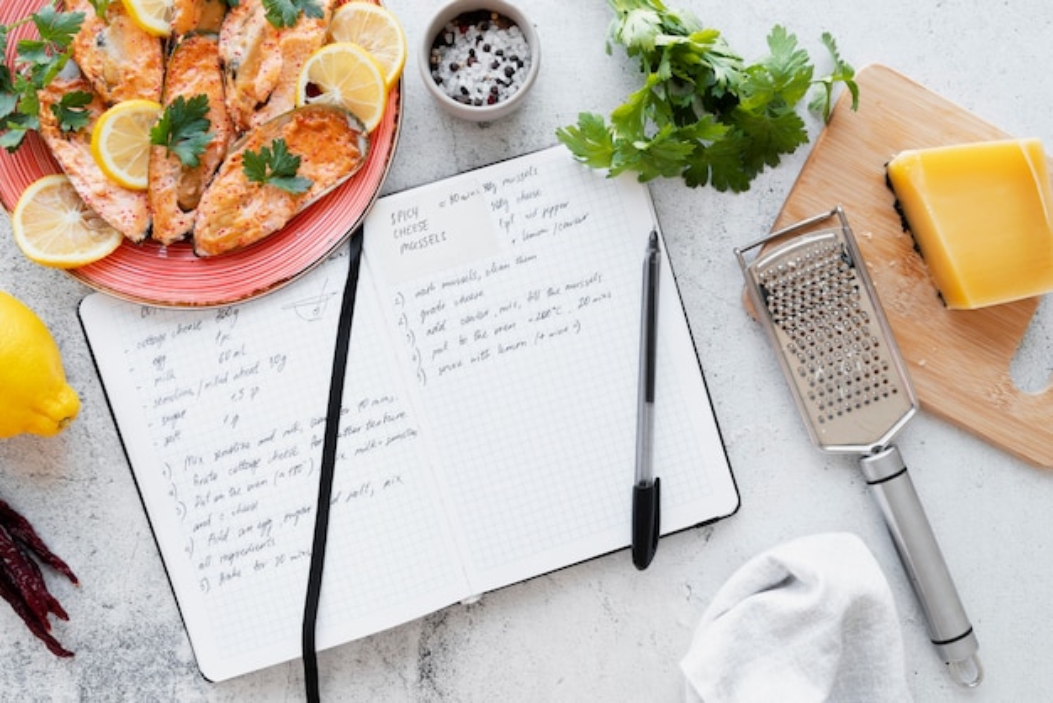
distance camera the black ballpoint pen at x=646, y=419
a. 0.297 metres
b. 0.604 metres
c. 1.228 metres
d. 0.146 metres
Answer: b.
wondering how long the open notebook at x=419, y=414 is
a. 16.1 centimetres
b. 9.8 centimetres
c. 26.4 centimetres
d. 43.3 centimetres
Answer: c.
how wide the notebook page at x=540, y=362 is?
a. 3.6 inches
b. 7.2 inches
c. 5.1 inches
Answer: c.
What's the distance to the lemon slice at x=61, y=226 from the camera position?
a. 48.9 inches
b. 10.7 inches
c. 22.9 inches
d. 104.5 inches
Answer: c.
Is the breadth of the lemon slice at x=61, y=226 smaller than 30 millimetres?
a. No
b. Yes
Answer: a.
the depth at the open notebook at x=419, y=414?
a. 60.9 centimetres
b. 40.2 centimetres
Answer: a.
